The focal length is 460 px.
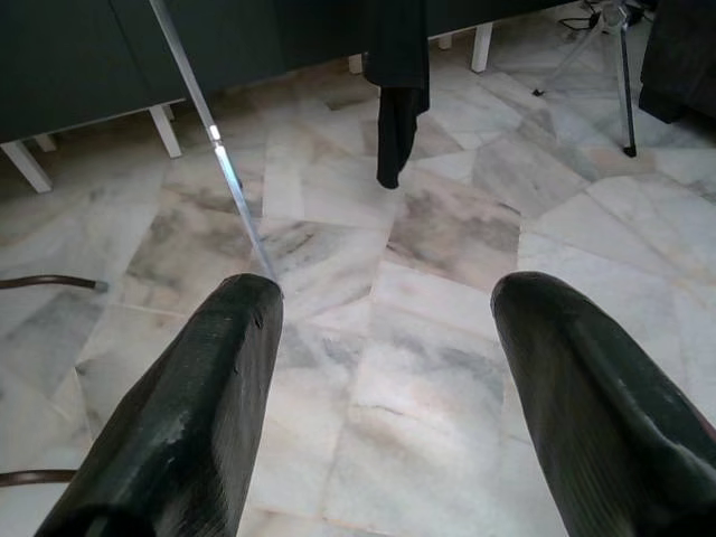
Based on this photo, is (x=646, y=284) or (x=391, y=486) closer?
(x=391, y=486)

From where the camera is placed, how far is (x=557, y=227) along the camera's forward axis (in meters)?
1.124

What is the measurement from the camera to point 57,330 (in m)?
1.010

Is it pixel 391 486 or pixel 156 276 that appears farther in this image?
pixel 156 276

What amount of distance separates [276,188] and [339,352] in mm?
576

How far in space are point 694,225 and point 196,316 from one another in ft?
4.347

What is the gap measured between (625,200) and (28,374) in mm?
1449

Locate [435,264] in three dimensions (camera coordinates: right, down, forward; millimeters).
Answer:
(170, -10, 1070)

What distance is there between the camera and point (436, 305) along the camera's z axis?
0.992m

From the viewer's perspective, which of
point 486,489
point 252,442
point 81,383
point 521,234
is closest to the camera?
point 252,442

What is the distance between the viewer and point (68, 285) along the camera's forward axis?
1097 millimetres

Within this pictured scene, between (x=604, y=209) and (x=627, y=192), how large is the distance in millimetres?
100

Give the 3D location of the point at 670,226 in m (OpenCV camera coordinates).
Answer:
(0.748, -0.103, 1.103)

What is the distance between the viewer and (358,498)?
29.55 inches

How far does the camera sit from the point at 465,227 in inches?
45.04

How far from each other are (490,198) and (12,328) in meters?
1.190

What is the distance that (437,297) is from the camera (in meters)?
1.007

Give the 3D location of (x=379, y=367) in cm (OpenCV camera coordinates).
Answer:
(3.3, 19.5, 90.5)

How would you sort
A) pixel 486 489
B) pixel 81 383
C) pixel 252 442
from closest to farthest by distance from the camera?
pixel 252 442 < pixel 486 489 < pixel 81 383

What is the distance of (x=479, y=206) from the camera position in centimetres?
119.5

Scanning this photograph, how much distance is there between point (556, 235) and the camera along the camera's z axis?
1107 mm

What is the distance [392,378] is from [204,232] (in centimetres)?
64.5
